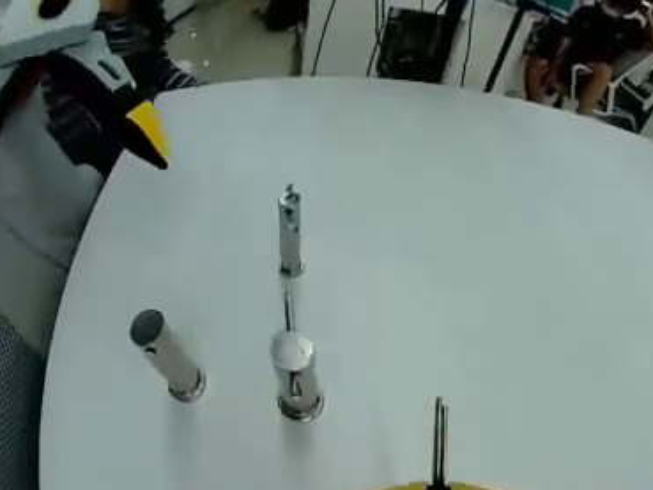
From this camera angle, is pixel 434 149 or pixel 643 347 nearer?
pixel 643 347

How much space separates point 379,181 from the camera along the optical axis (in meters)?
0.344

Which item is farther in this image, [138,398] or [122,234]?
[122,234]

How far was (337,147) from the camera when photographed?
1.244 ft

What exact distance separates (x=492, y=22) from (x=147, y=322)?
6.961ft

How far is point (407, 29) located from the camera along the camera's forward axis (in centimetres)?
196.0

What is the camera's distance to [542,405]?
0.647 feet

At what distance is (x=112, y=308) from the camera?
0.797ft

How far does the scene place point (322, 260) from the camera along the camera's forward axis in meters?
0.275

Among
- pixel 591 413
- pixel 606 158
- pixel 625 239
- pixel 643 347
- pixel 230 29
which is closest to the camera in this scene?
pixel 591 413

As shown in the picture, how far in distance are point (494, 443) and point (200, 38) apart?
3.766 meters

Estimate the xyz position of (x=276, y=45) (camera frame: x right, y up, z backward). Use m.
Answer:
(-0.497, 1.662, -2.803)

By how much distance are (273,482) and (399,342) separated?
117 mm

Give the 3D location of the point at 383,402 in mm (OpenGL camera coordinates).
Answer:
(31, -91, -202)

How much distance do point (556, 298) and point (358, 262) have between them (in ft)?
0.536

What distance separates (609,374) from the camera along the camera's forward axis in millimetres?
211

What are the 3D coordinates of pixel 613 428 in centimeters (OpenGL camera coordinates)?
(19.6, -12.3, -18.1)

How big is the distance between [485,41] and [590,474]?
6.874 ft

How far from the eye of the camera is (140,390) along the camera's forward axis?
0.666 feet

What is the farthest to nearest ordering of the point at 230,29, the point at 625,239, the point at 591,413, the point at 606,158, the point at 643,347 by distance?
the point at 230,29 → the point at 606,158 → the point at 625,239 → the point at 643,347 → the point at 591,413

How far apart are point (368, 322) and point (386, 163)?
18.4 cm

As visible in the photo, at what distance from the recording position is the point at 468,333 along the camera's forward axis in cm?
23.5

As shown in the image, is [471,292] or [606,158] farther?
[606,158]
